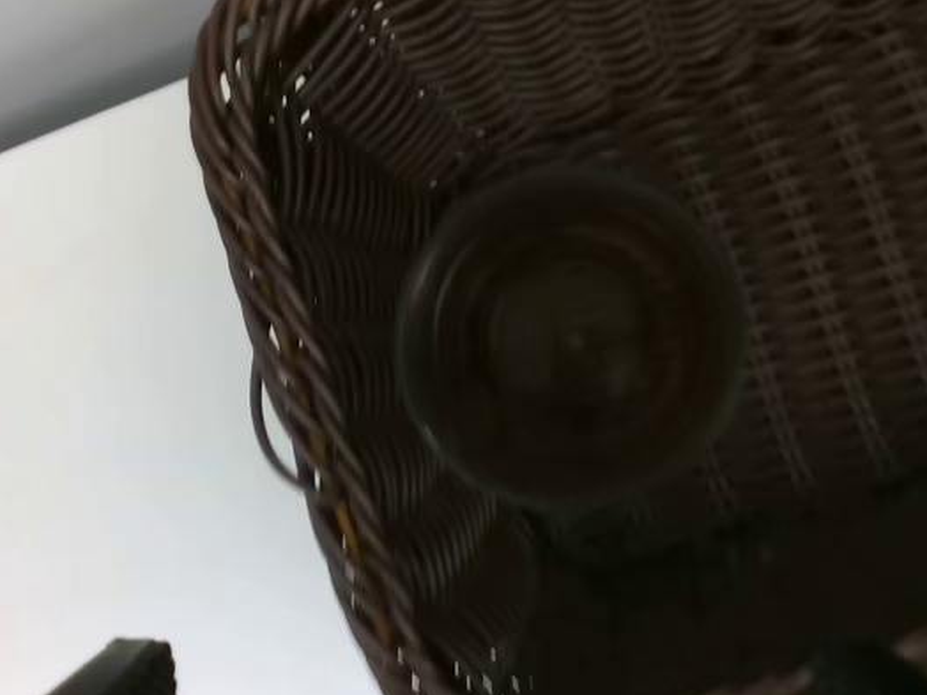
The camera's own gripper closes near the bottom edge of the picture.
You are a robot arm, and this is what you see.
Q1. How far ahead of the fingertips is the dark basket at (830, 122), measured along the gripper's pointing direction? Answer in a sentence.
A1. Measured along the approach axis, the fingertips are short of the dark basket at (830, 122) by 0.200 meters.

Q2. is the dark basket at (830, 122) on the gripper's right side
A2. Yes

